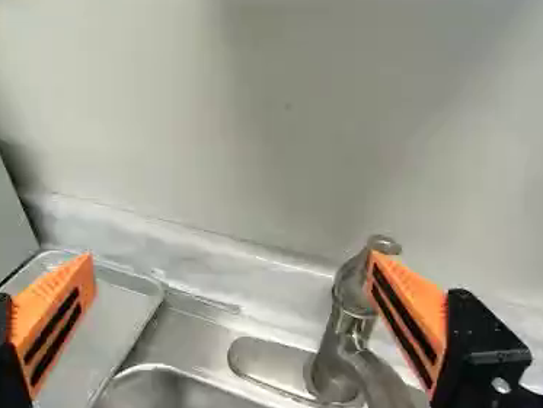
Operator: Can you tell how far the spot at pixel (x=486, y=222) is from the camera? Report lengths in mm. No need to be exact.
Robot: 399
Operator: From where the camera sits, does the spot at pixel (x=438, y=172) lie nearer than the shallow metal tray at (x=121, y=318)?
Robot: Yes
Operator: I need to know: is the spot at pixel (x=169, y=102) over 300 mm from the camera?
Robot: Yes
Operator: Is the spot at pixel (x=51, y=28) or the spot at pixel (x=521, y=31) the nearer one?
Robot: spot at pixel (x=521, y=31)
